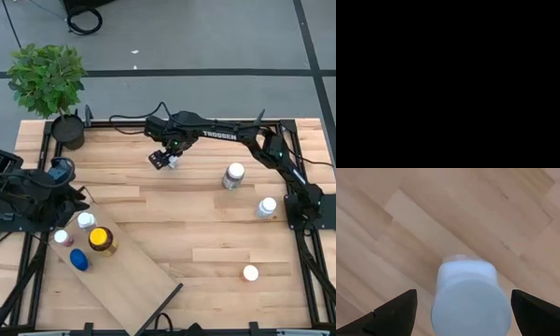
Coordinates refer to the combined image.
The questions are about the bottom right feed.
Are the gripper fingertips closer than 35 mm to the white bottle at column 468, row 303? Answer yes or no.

Yes.

